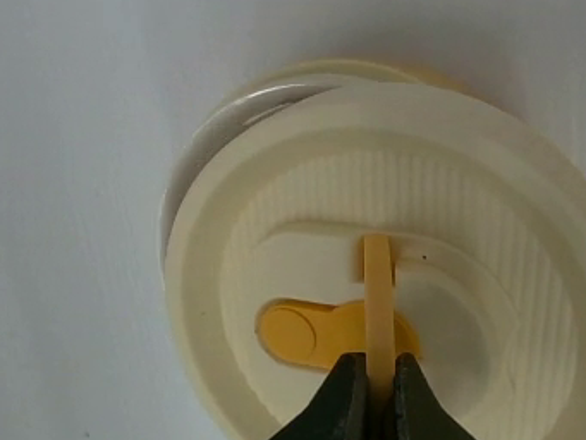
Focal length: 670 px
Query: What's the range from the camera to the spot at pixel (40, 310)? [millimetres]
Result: It's 319mm away.
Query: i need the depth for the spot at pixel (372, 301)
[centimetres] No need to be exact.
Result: 14cm from the camera.
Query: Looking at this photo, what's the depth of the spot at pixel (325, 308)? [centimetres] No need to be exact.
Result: Estimated at 16cm.
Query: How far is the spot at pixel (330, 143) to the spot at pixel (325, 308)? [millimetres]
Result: Estimated: 39mm.
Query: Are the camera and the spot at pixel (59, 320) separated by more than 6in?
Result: Yep.
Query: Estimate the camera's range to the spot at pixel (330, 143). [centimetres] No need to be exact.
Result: I'd say 15cm.
